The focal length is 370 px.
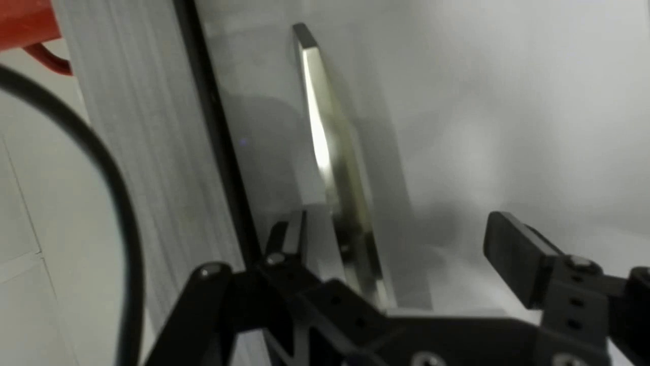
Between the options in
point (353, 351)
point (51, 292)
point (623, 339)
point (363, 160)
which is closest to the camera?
point (353, 351)

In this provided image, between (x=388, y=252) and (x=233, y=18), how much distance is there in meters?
0.12

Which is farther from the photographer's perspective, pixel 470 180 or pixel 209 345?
pixel 470 180

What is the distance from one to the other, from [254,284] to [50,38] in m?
0.16

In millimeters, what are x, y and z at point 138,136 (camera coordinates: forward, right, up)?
(126, -63, 16)

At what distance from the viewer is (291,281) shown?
10.8 centimetres

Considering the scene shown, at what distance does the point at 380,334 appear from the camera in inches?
3.16

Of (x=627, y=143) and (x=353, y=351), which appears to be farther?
(x=627, y=143)

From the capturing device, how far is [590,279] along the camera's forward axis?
0.11m

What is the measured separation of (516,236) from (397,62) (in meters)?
0.08

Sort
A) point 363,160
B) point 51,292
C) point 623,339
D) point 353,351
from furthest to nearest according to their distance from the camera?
point 51,292 → point 363,160 → point 623,339 → point 353,351

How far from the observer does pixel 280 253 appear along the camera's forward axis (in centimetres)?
12.1

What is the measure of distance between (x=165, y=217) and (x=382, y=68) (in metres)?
0.10

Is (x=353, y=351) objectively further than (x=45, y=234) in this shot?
No

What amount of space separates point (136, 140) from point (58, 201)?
71.3 centimetres

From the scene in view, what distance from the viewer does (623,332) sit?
115 millimetres

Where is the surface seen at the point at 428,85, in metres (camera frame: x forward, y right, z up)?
(0.155, 0.043, 0.041)

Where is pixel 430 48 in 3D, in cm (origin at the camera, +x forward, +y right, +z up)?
(15.2, 4.3, 5.5)

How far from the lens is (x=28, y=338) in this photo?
622 millimetres

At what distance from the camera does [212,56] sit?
15.0cm

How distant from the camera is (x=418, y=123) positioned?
0.518 ft

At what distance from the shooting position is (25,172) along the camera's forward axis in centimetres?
66.9

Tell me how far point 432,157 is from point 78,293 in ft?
2.59
